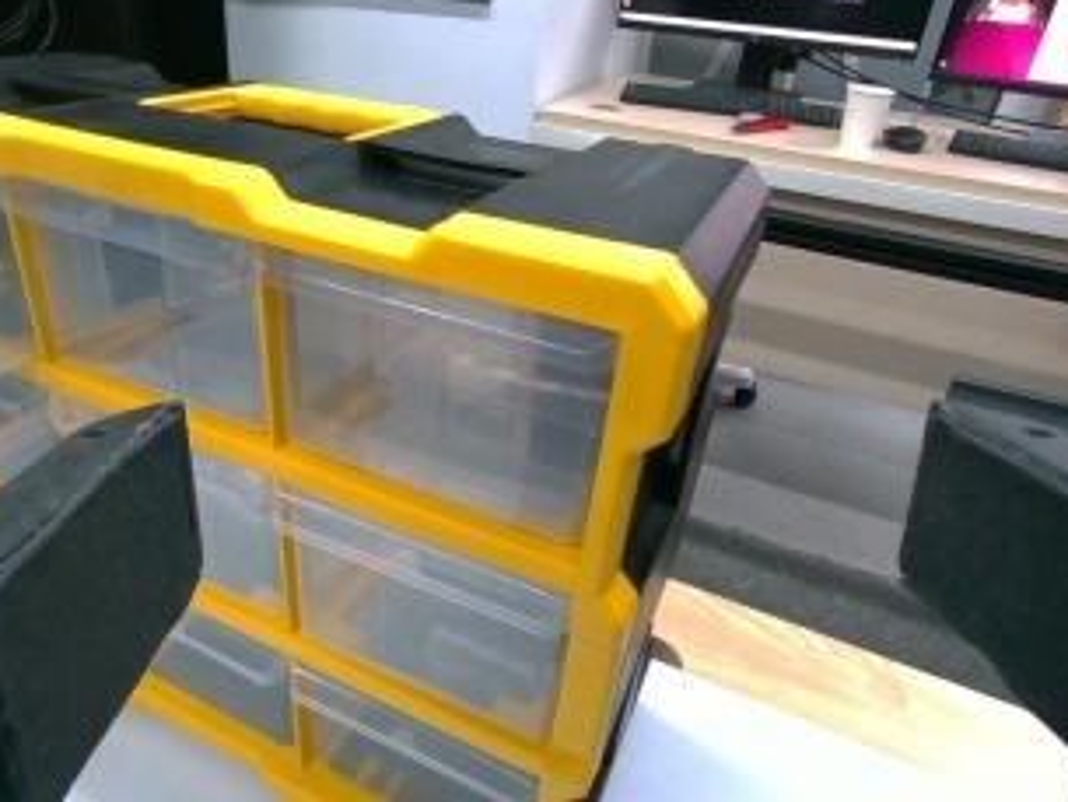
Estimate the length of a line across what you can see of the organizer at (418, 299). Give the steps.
True size ≈ 32.4 cm
Edges: (172, 722), (271, 89)
Apparent size = √((271 − 172)² + (722 − 89)²) = 641 px
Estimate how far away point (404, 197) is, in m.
0.244
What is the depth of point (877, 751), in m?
0.418
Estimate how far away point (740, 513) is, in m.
1.568
